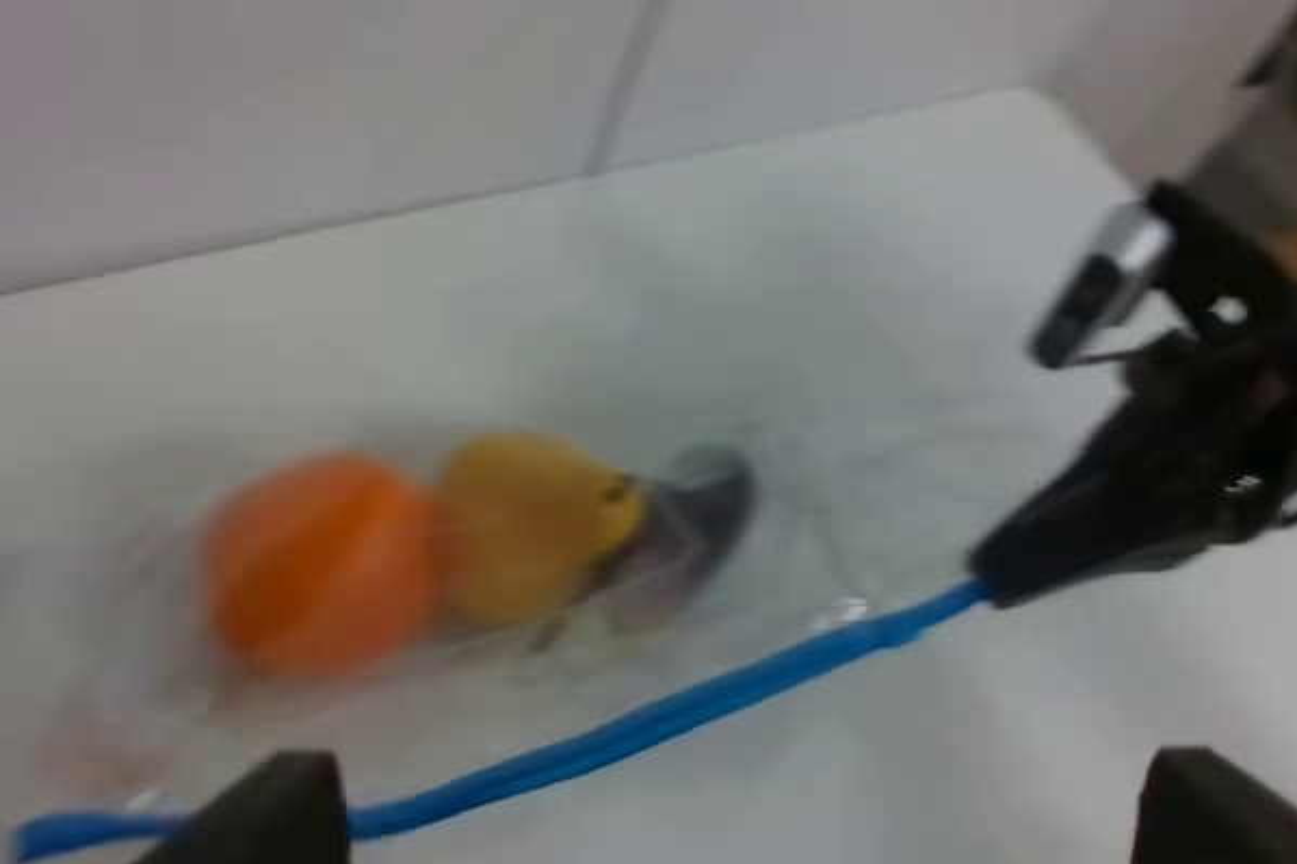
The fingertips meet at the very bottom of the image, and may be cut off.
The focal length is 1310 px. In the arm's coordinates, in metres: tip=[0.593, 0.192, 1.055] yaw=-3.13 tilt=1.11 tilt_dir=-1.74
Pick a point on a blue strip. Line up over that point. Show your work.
Blue strip: pixel (66, 832)
Going straight down, the gripper lands: below the picture
Error right in the picture ≈ -0.102 m
Error up in the picture ≈ 0.128 m
Picture right, in the arm's axes = (cos(yaw), sin(yaw)) = (cos(-3.13), sin(-3.13)) = (-1.000, -0.012)
Picture up, in the arm's axes = (-sin(yaw), cos(yaw)) = (0.012, -1.000)
Move = error right × picture right + error up × picture up = -0.102 × (-1.000, -0.012) + 0.128 × (0.012, -1.000) = (0.104, -0.127) m
Target = tip + move = (0.593, 0.192) + (0.104, -0.127) = (0.697, 0.065) m
Distance to move = √(0.104² + (-0.127)²) = 0.164 m
Already lined up (within 0.02 m)? 0.164 ≥ 0.02, so no
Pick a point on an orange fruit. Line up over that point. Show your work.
Orange fruit: pixel (319, 574)
Going straight down, the gripper lands: below the picture
Error right in the picture ≈ -0.046 m
Error up in the picture ≈ 0.213 m
Picture right, in the arm's axes = (cos(yaw), sin(yaw)) = (cos(-3.13), sin(-3.13)) = (-1.000, -0.012)
Picture up, in the arm's axes = (-sin(yaw), cos(yaw)) = (0.012, -1.000)
Move = error right × picture right + error up × picture up = -0.046 × (-1.000, -0.012) + 0.213 × (0.012, -1.000) = (0.049, -0.212) m
Target = tip + move = (0.593, 0.192) + (0.049, -0.212) = (0.642, -0.020) m
Distance to move = √(0.049² + (-0.212)²) = 0.218 m
Already lined up (within 0.02 m)? 0.218 ≥ 0.02, so no
